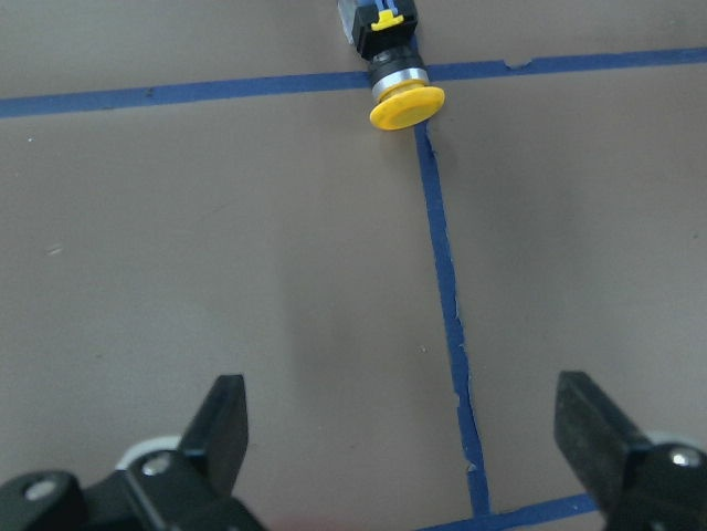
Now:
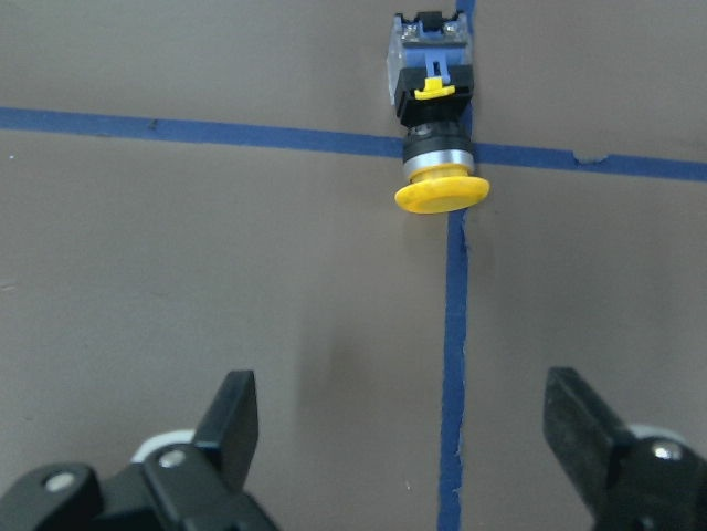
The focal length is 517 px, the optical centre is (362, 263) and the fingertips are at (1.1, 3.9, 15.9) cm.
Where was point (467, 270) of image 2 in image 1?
[438, 170]
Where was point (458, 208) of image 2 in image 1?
[422, 119]
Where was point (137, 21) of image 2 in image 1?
[113, 3]
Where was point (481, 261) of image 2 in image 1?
[447, 162]
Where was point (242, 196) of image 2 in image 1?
[239, 142]
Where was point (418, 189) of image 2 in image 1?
[389, 104]
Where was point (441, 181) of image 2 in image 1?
[406, 94]
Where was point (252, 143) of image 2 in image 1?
[238, 95]
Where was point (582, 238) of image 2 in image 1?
[525, 130]
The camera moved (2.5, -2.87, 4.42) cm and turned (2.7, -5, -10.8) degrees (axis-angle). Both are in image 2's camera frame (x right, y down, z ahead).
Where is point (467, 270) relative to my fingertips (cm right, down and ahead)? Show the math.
Same point in image 1: (438, 170)
Lens distortion: small
With the camera's turn undone = (438, 170) rotated by (-2.7, 5, 10.8) degrees = (498, 214)
Disparity in y = 214 - 270 = -56 px
Pixels from centre = 214 - 263 = -49 px
Depth = (focal length * move down - pixels from centre * move ahead) / disparity = (517 * (-2.87) - (-49) * 4.42) / (-56) = (-1483.79 - (-216.58)) / (-56) = -1267.21 / (-56) = 22.6 cm
Right of the camera = (x - centre x) * depth / focal length = (467 - 362) * 22.6 / 517 = 4.6 cm
Down from the camera = (y - centre y) * depth / focal length = (270 - 263) * 22.6 / 517 = 0.3 cm
Offset = (right, down, depth) - fingertips = (4.6, 0.3, 22.6) - (1.1, 3.9, 15.9) = (3.5, -3.6, 6.7) cm
If I closed now, would that point be between the fingertips? no
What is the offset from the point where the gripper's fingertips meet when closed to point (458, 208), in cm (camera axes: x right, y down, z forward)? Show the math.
Same point in image 1: (422, 119)
Lens distortion: small
With the camera's turn undone = (422, 119) rotated by (-2.7, 5, 10.8) degrees = (491, 161)
Disparity in y = 161 - 208 = -47 px
Pixels from centre = 161 - 263 = -102 px
Depth = (focal length * move down - pixels from centre * move ahead) / disparity = (517 * (-2.87) - (-102) * 4.42) / (-47) = (-1483.79 - (-450.84)) / (-47) = -1032.95 / (-47) = 22.0 cm
Right of the camera = (x - centre x) * depth / focal length = (458 - 362) * 22.0 / 517 = 4.1 cm
Down from the camera = (y - centre y) * depth / focal length = (208 - 263) * 22.0 / 517 = -2.3 cm
Offset = (right, down, depth) - fingertips = (4.1, -2.3, 22.0) - (1.1, 3.9, 15.9) = (3.0, -6.2, 6.1) cm
If I closed now, would that point be between the fingertips? no
